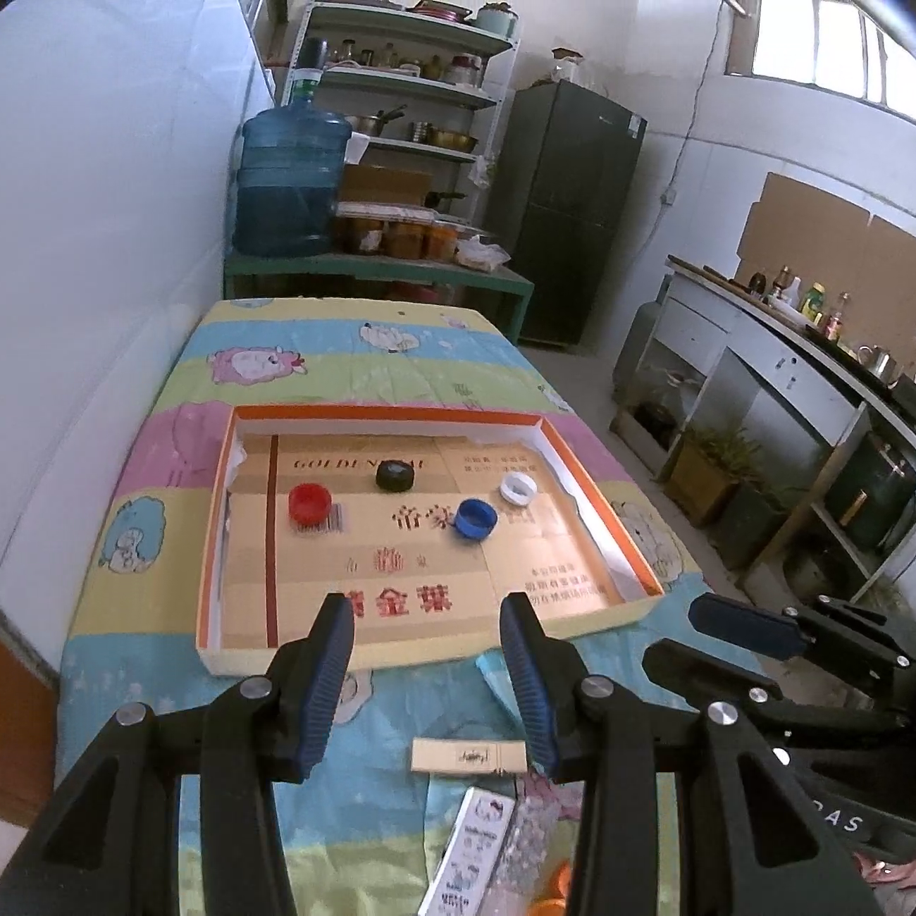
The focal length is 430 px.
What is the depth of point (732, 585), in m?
1.084
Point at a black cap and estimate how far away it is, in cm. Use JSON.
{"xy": [397, 476], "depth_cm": 33.1}
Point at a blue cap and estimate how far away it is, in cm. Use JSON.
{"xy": [474, 520], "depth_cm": 32.0}
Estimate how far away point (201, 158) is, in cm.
44.4
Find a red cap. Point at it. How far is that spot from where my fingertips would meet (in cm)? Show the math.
Where the fingertips would meet: at (428, 603), depth ≈ 13.1 cm
Red cap: at (308, 502), depth ≈ 29.1 cm
Forward = object depth - fingertip depth = 29.1 - 13.1 = 16.0 cm
Right of the fingertips ≈ -8.3 cm
Down from the fingertips ≈ -2.7 cm
Straight-line distance = √(forward² + right² + down²) = √(16.0² + (-8.3)² + (-2.7)²) = 18.2 cm
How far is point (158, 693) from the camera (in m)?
0.182
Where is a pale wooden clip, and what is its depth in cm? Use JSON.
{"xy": [469, 756], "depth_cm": 18.5}
